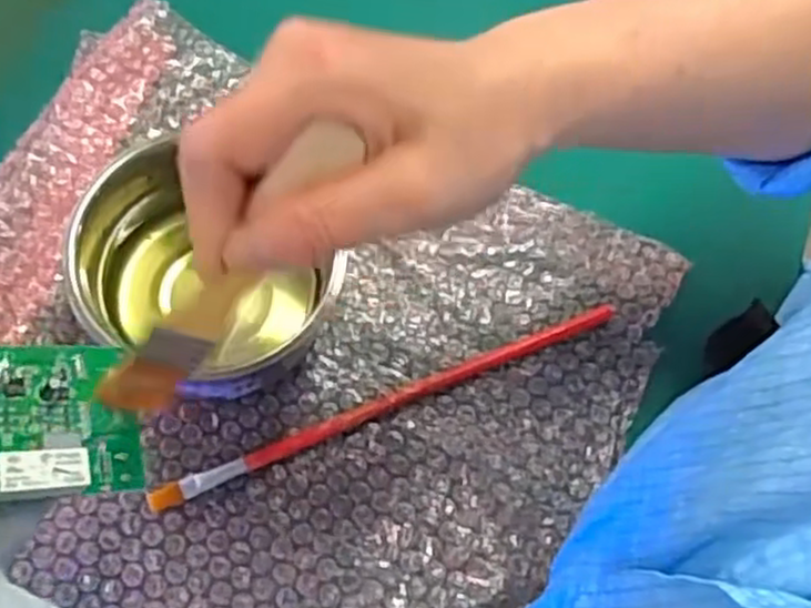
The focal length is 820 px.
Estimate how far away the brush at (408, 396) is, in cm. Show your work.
Edge pixels: (147, 505), (613, 314)
Real size parallel to the image plane ≈ 24.9 cm
Size in the image = sqrt((613 - 147)^2 + (505 - 314)^2) = 504 px
Depth = focal length * real size / size in the image = 820 * 24.9 / 504 = 40.5 cm
